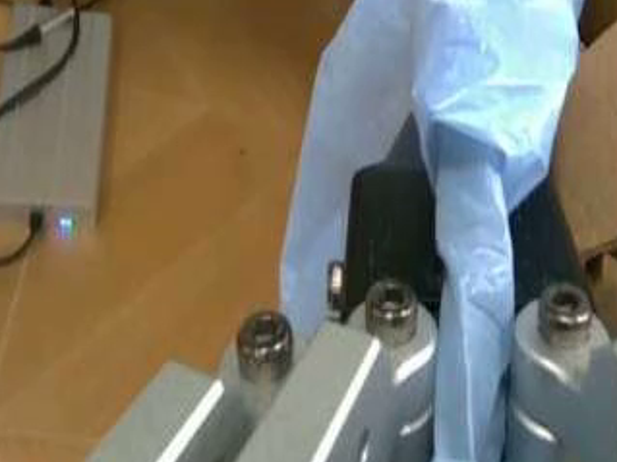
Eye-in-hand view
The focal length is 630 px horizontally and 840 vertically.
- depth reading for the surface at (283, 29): 109.3 cm
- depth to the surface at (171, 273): 91.5 cm
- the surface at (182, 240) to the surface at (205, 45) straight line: 26.6 cm
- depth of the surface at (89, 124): 92.2 cm
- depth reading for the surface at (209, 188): 96.8 cm
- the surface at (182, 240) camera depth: 93.5 cm
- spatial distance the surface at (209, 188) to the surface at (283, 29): 26.8 cm
